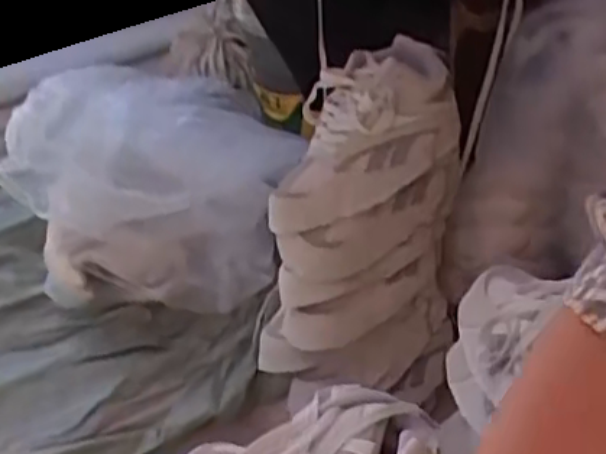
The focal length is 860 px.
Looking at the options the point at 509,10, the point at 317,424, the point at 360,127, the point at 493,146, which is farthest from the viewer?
the point at 509,10

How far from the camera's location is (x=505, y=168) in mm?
985

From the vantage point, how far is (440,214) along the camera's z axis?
3.067ft

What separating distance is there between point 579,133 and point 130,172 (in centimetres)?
56.3

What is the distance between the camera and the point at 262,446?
0.574m

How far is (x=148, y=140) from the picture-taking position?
3.659 ft

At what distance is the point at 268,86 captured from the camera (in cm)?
125.2

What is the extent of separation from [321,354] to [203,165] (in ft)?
1.194

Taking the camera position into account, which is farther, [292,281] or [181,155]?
[181,155]

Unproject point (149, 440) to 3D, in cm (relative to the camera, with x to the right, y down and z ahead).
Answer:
(-16.7, 23.3, 94.8)

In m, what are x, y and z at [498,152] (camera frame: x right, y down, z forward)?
(0.222, -0.085, 0.973)

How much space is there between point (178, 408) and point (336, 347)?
0.675 ft

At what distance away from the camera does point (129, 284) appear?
1.042 m

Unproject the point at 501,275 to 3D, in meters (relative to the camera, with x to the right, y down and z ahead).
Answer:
(0.159, 0.039, 0.687)

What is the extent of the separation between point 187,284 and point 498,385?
0.523 metres

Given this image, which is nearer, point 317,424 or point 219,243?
point 317,424

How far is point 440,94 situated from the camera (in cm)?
91.4

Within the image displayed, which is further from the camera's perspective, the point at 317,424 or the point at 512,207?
the point at 512,207

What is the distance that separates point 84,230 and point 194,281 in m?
0.151

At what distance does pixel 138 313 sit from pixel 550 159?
0.547 m

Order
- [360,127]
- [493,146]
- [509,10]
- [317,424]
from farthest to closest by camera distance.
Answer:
[509,10]
[493,146]
[360,127]
[317,424]

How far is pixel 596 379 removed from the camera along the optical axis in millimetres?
276

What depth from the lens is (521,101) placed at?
3.050 feet
